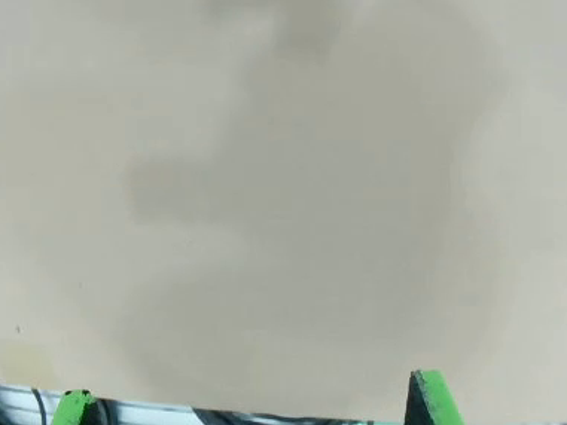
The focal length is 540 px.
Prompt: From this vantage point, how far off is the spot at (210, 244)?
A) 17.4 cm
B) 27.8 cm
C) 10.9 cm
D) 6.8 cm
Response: B

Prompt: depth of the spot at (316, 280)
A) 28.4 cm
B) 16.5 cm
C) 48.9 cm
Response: A

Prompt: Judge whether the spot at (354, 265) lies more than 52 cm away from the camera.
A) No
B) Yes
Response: A

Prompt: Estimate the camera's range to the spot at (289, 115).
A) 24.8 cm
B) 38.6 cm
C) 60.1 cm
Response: A

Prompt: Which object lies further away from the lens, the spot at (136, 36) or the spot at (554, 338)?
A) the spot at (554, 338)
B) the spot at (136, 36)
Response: A

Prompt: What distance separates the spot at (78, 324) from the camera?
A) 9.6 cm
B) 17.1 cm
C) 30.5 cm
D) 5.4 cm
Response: C

